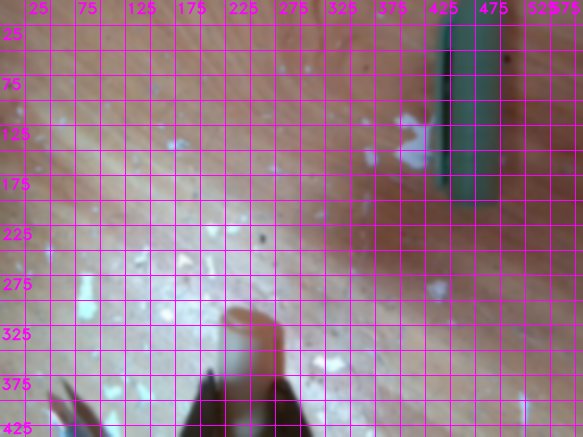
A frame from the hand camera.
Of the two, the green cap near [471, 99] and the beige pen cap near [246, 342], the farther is the green cap.
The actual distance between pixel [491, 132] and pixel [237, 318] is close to 3.4 in.
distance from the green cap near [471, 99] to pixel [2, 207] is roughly 7.4 in
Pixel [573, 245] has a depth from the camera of 5.2 in.
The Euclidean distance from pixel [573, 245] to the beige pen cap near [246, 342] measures 4.1 in.
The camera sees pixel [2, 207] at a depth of 6.3 in.
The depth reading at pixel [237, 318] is 3.4 in.
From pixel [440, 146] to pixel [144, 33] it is 4.3 in.
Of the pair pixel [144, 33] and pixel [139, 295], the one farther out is pixel [139, 295].
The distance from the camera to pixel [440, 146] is 4.9 in.
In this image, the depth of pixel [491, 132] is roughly 4.6 in.
